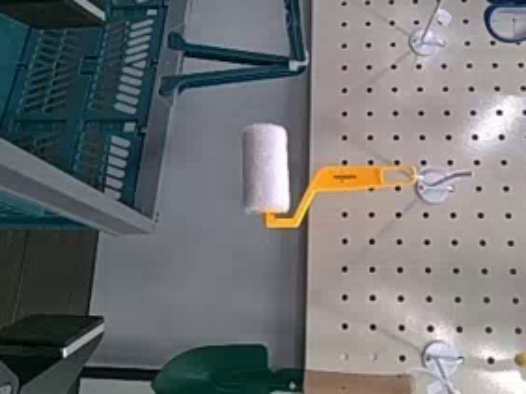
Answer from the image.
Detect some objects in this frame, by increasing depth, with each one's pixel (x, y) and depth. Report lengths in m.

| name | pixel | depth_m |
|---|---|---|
| yellow paint roller | [265, 154] | 0.360 |
| white pegboard hook | [441, 359] | 0.400 |
| white pegboard hook | [435, 185] | 0.439 |

